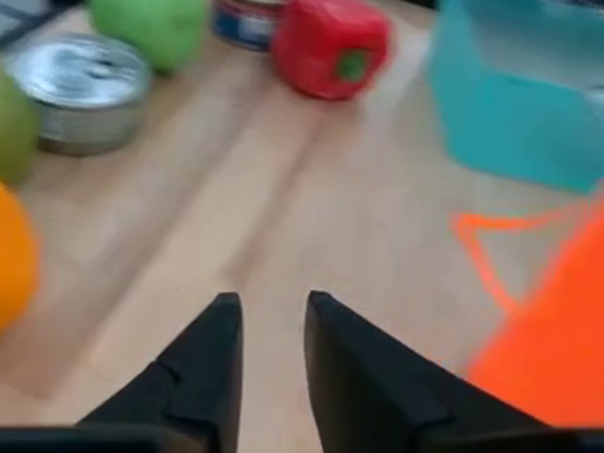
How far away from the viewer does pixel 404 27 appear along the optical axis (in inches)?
22.00

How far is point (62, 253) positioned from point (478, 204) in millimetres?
260

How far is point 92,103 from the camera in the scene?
285 millimetres

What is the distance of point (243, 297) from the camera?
26.1 cm

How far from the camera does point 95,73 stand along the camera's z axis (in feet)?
1.01

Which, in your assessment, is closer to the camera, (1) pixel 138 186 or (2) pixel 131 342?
(2) pixel 131 342

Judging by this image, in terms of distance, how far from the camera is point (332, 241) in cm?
30.7

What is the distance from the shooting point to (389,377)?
0.235 feet

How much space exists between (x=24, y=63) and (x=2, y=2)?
210.4cm

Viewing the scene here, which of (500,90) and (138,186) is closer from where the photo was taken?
(138,186)

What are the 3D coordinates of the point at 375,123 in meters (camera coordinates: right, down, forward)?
(0.053, -0.076, 0.411)

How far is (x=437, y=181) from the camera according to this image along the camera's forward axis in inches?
14.78

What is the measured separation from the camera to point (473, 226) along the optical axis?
1.150 feet

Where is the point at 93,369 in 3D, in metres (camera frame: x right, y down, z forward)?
(-0.086, 0.059, 0.212)

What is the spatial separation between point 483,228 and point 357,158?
0.09m

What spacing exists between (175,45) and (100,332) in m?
0.22

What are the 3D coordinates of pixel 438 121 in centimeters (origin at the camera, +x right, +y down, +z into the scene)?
(10.3, -8.1, 43.5)

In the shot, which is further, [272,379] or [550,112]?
[550,112]

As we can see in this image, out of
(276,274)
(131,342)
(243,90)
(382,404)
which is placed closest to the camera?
(382,404)

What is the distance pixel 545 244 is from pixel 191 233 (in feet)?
0.72

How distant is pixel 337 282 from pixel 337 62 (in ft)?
0.58

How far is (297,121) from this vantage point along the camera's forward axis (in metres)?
0.39

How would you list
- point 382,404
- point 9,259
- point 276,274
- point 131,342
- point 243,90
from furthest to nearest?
1. point 243,90
2. point 276,274
3. point 131,342
4. point 9,259
5. point 382,404
